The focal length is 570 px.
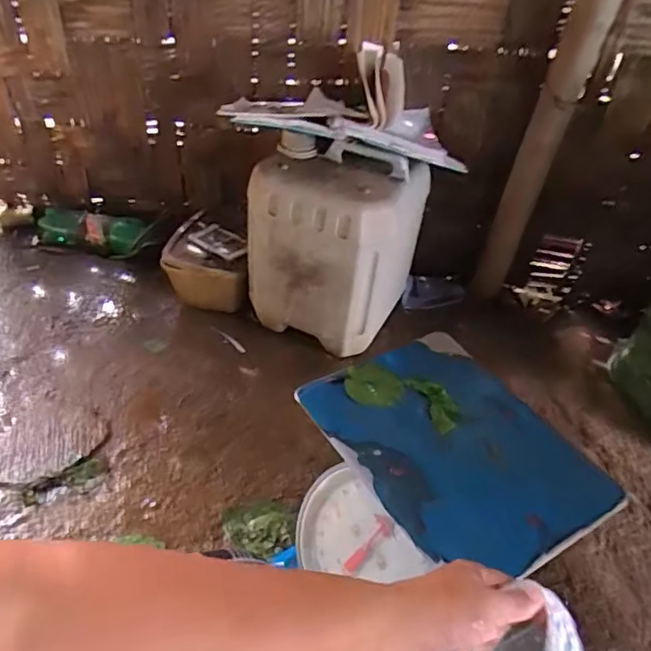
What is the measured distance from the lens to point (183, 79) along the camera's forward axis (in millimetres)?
1139

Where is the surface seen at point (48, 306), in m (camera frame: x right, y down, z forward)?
(-0.574, -0.038, 1.155)

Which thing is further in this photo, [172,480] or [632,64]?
[632,64]

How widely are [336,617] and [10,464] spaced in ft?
2.319

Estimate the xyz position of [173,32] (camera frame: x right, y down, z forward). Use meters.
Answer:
(-0.270, -0.516, 1.025)

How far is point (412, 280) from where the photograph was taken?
1.273 m

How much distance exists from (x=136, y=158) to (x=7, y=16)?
0.338 metres

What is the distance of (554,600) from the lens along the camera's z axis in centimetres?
40.2

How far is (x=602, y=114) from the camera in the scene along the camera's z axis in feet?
3.385

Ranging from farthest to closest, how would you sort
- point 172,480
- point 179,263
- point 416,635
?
point 179,263
point 172,480
point 416,635

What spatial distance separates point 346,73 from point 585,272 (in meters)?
0.664

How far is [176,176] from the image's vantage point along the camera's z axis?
1304mm

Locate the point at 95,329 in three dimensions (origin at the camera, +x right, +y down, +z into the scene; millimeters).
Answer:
(-465, 8, 1127)

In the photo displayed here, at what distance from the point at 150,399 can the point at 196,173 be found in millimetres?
586

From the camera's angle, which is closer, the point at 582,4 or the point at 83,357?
the point at 582,4

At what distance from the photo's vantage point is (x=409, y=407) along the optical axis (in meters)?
0.665

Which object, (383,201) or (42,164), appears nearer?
(383,201)

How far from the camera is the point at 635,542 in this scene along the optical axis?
0.873 metres

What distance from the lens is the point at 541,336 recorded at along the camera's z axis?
122.2cm

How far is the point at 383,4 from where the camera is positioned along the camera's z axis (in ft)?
3.244

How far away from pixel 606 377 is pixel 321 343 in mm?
555

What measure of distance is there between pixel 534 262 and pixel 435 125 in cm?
39.5

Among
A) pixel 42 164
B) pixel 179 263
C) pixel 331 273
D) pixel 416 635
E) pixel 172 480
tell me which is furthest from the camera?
pixel 42 164
